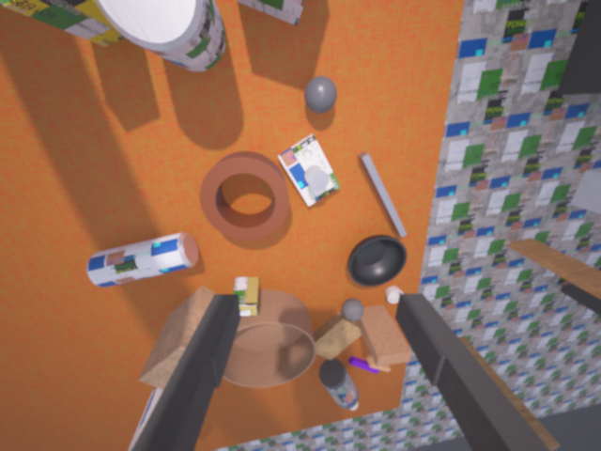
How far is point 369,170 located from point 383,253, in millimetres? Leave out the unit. 166
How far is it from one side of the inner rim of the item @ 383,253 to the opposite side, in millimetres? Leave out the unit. 94
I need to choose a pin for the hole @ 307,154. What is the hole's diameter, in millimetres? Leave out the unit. 14
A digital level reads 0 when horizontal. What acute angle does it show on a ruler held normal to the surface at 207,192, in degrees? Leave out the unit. 90
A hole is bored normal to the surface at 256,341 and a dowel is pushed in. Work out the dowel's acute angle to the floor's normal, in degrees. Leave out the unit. 0
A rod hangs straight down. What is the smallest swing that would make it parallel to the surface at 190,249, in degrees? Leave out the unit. 0
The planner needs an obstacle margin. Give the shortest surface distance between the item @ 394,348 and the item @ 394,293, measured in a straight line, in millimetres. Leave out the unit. 20
